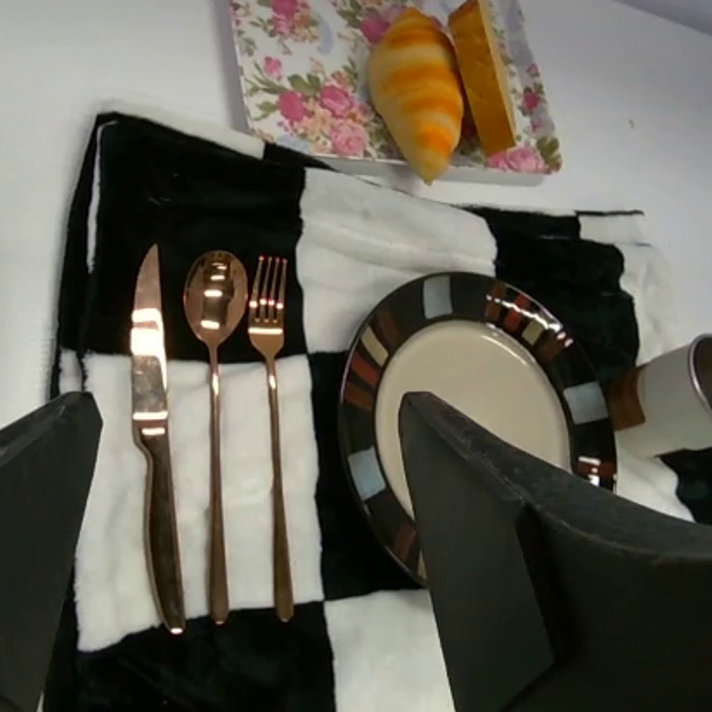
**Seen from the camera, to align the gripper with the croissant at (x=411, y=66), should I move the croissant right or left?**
left

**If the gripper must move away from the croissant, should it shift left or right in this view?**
left

